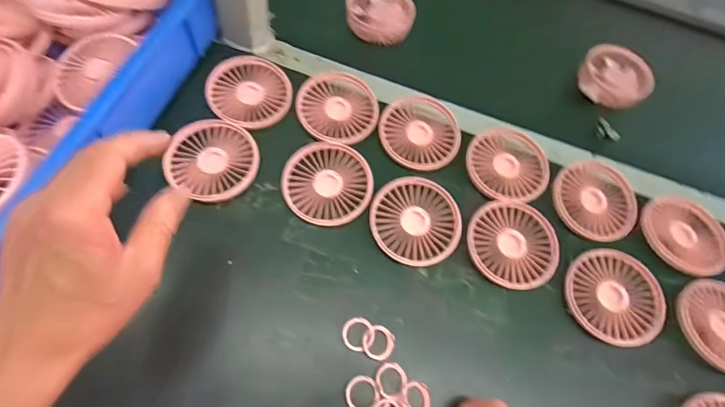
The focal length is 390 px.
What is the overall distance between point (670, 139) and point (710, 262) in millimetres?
1292

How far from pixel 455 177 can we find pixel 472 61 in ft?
1.681

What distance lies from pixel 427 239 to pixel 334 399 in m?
0.165

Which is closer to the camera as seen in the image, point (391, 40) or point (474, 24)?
point (391, 40)

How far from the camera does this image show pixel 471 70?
32.60 inches

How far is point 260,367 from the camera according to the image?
1.074 ft

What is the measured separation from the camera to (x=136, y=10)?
0.417 m

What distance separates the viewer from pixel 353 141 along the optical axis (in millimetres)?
423

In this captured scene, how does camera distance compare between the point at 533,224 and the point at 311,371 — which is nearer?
the point at 311,371

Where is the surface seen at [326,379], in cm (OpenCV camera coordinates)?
(-3.0, 14.7, 32.8)

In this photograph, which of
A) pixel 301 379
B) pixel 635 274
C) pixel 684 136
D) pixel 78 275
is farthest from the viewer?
pixel 684 136

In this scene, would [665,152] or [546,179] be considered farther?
[665,152]

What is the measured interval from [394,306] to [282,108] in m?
0.239

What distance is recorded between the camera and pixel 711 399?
34.2 cm

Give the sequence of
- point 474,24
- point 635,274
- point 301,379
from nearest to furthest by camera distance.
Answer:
point 301,379 → point 635,274 → point 474,24

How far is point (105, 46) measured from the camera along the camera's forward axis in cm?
38.8

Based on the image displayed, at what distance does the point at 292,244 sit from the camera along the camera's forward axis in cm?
37.3

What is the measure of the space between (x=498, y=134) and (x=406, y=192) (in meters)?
0.135

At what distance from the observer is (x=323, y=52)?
0.975 m

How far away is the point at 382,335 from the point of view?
0.345 metres

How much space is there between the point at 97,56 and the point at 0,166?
0.492 feet

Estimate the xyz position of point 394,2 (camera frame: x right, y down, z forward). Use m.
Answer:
(0.045, -0.280, 0.545)

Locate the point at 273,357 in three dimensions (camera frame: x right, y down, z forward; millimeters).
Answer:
(-75, 130, 331)
